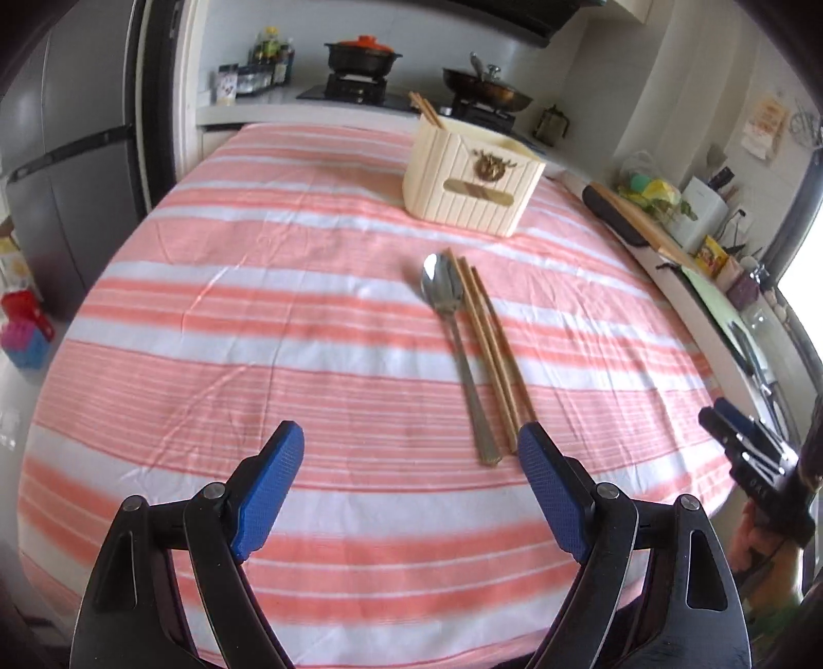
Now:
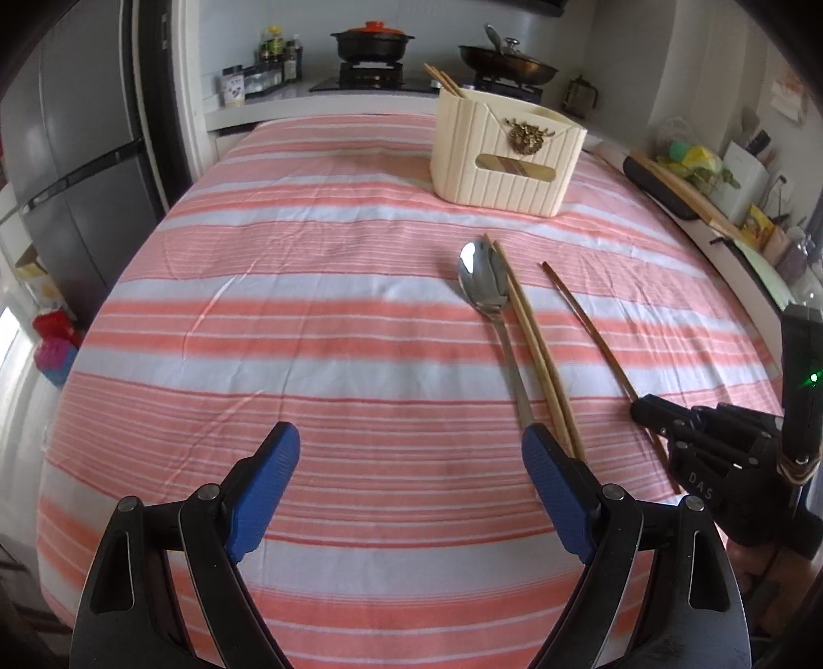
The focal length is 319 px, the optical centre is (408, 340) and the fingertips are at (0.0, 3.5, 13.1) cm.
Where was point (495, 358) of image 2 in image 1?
[447, 349]
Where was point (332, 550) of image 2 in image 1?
[313, 493]
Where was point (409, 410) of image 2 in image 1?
[377, 384]
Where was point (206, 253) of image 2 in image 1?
[200, 243]
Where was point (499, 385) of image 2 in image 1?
[450, 370]
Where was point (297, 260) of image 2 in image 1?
[283, 257]
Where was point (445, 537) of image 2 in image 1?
[408, 485]
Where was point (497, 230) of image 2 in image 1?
[456, 246]
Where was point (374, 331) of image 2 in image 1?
[349, 321]
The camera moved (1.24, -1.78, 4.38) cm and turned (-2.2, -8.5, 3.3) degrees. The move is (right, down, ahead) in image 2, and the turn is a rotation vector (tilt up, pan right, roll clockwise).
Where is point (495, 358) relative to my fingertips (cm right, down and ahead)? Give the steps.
Same point in image 1: (447, 349)
Lens distortion: small
With the camera's turn undone = (447, 349) rotated by (2.2, 8.5, -3.3) degrees = (496, 333)
Parallax in y = 333 − 358 = -25 px
Pixels from centre = 333 − 340 = -7 px
Depth = (focal length × move down − pixels from centre × move ahead) ÷ parallax = (319 × (-1.78) − (-7) × 4.38) ÷ (-25) = (-567.82 − (-30.66)) ÷ (-25) = -537.16 ÷ (-25) = 21.5 cm
Right of the camera = (x − centre x) × depth ÷ focal length = (495 − 408) × 21.5 ÷ 319 = 5.9 cm
Down from the camera = (y − centre y) × depth ÷ focal length = (358 − 340) × 21.5 ÷ 319 = 1.2 cm
Offset = (right, down, depth) − fingertips = (5.9, 1.2, 21.5) − (0.0, 3.5, 13.1) = (5.9, -2.3, 8.4) cm
Between the fingers? no
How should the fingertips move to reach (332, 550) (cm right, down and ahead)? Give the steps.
Same point in image 1: (313, 493)
Lens distortion: too large to triangulate
Depth by eye ≈ 12.5 cm
Right of the camera ≈ -3.7 cm
Down from the camera ≈ 10.0 cm
Offset = (right, down, depth) − fingertips = (-3.7, 10.0, 12.5) − (0.0, 3.5, 13.1) = (-3.7, 6.5, -0.6) cm
Between the fingers? no
